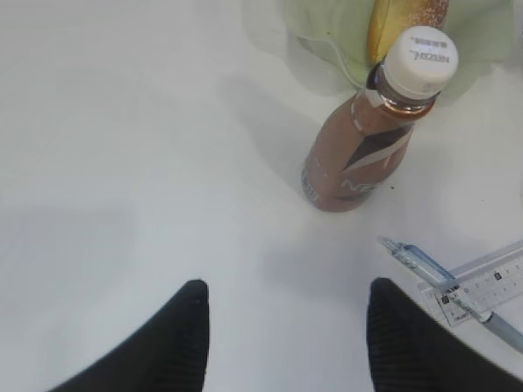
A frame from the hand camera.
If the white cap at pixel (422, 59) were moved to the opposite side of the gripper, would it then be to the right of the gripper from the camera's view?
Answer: No.
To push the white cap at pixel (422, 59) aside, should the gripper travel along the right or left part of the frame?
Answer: Right.
